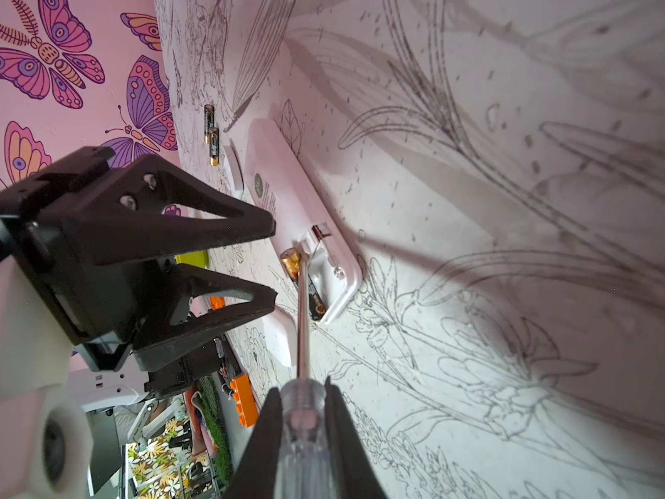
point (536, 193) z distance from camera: 0.08 m
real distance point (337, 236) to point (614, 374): 0.10 m
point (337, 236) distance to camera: 0.15 m
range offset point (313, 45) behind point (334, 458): 0.07 m
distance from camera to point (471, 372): 0.11 m
